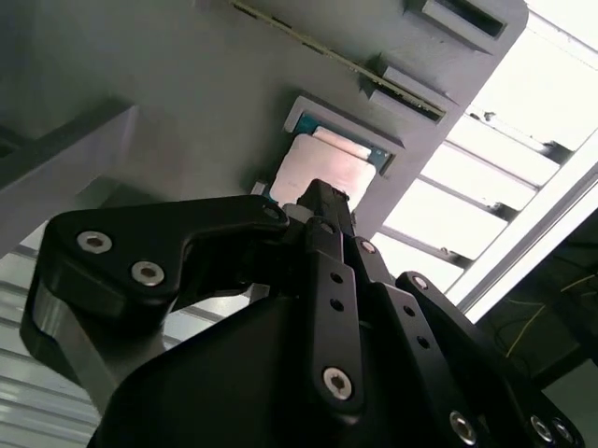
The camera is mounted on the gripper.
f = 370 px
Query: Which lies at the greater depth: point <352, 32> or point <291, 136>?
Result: Point <291, 136>
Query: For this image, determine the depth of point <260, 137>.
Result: Around 185 millimetres
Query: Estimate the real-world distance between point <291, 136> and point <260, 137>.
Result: Around 15 millimetres
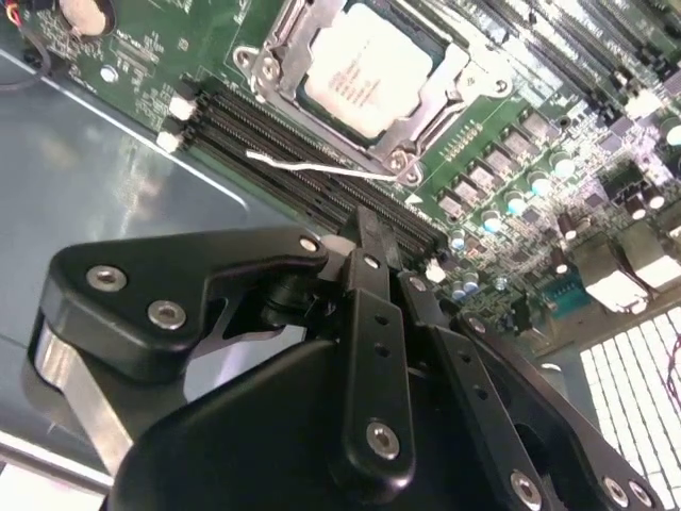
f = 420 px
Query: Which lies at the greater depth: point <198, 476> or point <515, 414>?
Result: Point <515, 414>
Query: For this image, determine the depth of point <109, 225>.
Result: Around 178 millimetres
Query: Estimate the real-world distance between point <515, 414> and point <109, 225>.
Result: Around 168 millimetres
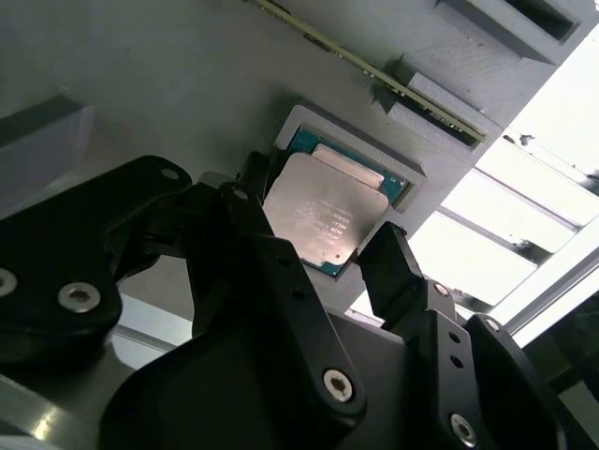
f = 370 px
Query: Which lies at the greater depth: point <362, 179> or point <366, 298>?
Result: Point <366, 298>
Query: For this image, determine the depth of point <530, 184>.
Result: Around 158 millimetres
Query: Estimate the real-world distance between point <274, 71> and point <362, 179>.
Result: Around 51 millimetres
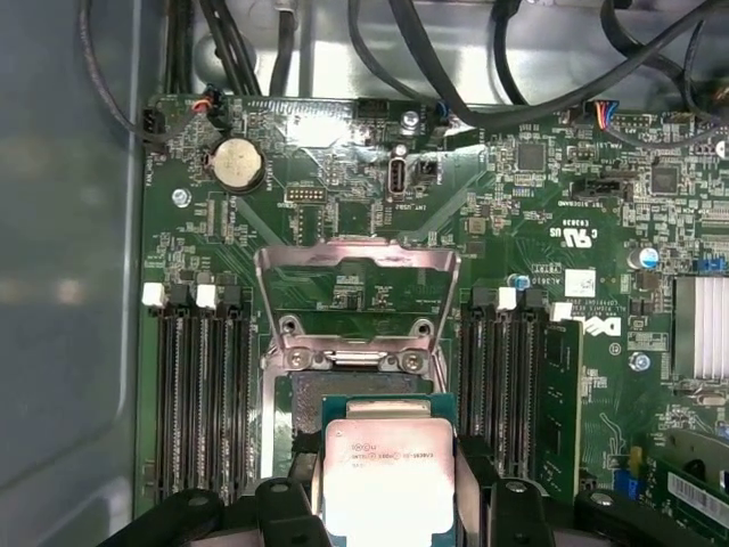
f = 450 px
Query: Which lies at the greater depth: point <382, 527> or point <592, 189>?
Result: Point <592, 189>
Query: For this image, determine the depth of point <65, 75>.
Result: Around 142 millimetres
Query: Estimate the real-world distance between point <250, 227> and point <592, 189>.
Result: Around 143 millimetres
